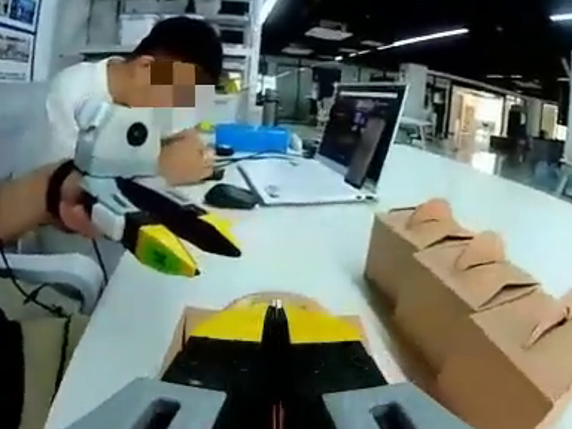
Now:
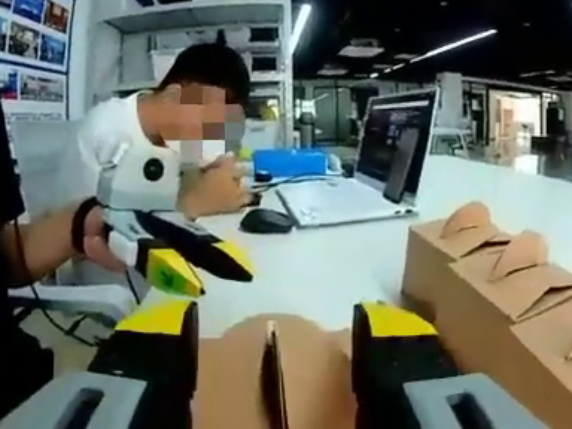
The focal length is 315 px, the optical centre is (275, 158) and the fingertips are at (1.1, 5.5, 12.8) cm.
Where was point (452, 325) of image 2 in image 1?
[414, 309]
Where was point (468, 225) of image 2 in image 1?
[430, 218]
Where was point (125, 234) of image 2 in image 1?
[111, 207]
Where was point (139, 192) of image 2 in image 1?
[121, 158]
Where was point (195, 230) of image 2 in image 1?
[181, 200]
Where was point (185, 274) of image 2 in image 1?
[178, 253]
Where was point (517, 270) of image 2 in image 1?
[477, 265]
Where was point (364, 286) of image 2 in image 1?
[326, 267]
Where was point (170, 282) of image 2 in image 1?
[163, 261]
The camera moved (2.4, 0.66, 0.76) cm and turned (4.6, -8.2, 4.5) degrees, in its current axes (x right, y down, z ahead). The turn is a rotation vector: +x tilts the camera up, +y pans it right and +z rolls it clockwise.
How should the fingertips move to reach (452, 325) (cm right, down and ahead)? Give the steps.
Match in image 1: (414, 309)
Lens distortion: too large to triangulate
Estimated depth ≈ 19.8 cm
Right of the camera ≈ 14.3 cm
Down from the camera ≈ 13.5 cm
Offset = (right, down, depth) - fingertips = (14.3, 13.5, 19.8) - (1.1, 5.5, 12.8) = (13.2, 8.0, 7.0) cm
Between the fingers? no
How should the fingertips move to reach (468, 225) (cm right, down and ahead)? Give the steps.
Match in image 1: (430, 218)
Lens distortion: too large to triangulate
Estimated depth ≈ 26.4 cm
Right of the camera ≈ 19.1 cm
Down from the camera ≈ 6.7 cm
Offset = (right, down, depth) - fingertips = (19.1, 6.7, 26.4) - (1.1, 5.5, 12.8) = (18.0, 1.2, 13.6) cm
Between the fingers? no
